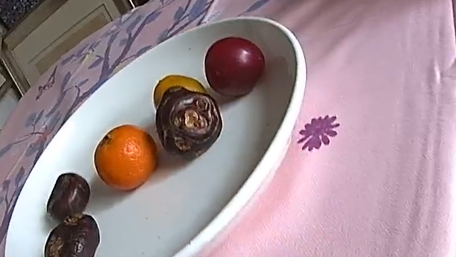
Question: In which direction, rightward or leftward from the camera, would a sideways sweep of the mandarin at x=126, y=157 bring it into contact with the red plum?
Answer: rightward

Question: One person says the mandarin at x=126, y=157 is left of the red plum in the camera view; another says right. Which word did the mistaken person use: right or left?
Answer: right

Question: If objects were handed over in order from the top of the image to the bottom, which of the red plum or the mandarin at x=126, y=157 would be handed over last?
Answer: the mandarin

